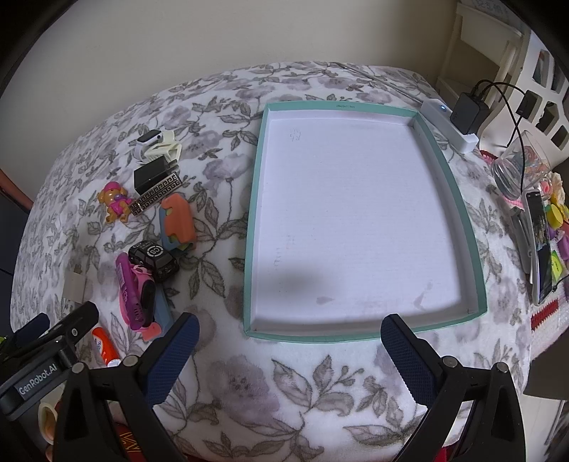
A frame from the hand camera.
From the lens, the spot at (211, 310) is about 197 mm away.
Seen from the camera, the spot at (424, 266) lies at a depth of 192 mm.
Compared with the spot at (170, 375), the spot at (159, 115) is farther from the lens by 251 mm.
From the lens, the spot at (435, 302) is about 178 mm away.
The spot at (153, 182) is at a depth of 239 mm.
